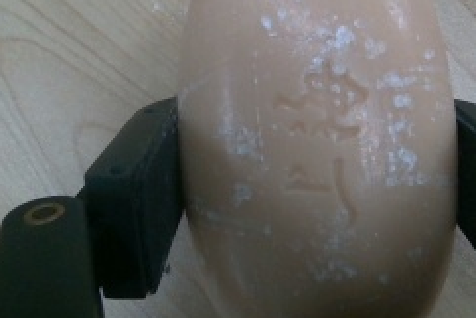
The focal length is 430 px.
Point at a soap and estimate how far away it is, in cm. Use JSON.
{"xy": [318, 141], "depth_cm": 6.8}
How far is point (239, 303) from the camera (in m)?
0.072
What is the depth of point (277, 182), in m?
0.069
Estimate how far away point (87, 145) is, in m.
0.106
